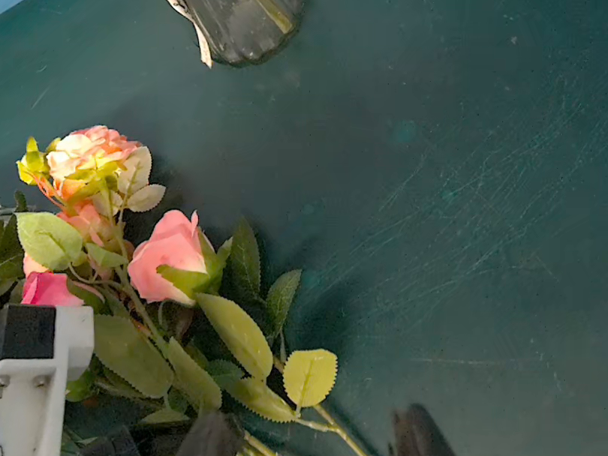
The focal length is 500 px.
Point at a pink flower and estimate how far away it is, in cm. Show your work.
Location: (174, 248)
Endpoints: (134, 253), (205, 259)
Size in the image = sqrt((205 - 134)**2 + (259 - 253)**2) = 71 px
Actual size ~ 5.0 cm
Depth = focal length * actual size / size in the image = 500 * 5.0 / 71 = 35.2 cm
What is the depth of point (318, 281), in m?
0.354
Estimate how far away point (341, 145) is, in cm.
38.1
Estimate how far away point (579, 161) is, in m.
0.320
